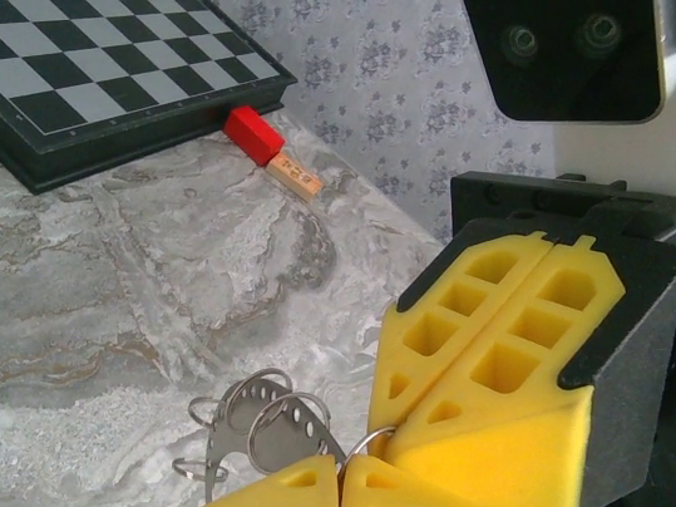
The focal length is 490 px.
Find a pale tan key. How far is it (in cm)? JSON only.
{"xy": [296, 178], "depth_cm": 54.4}
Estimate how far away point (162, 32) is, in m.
0.527
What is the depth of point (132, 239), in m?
0.405
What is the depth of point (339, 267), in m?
0.518
